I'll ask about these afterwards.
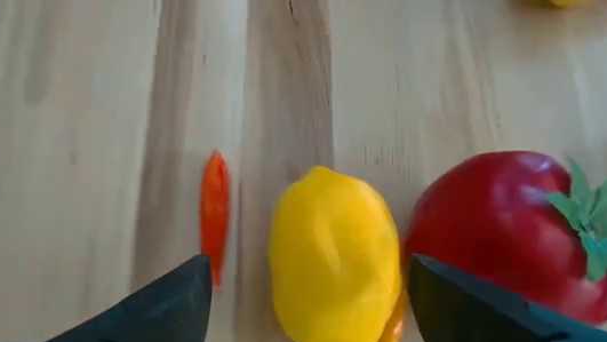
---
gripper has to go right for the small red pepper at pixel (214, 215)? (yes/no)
no
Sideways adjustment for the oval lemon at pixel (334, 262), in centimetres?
right by 0.7 cm
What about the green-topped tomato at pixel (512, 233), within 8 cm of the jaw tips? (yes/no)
yes
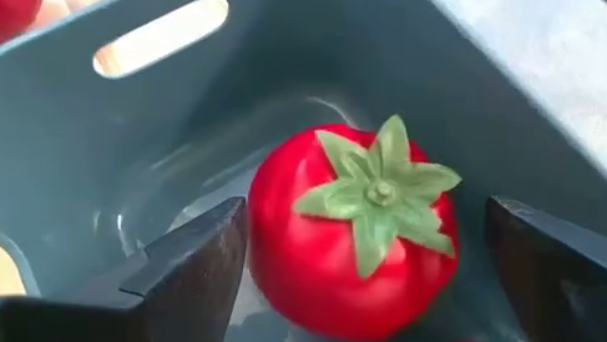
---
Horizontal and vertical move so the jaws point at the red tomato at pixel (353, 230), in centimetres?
left by 0.6 cm; down by 0.4 cm
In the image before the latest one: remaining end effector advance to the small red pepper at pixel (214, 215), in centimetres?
4.9 cm
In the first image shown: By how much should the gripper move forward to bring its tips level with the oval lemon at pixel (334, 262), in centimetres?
0.9 cm
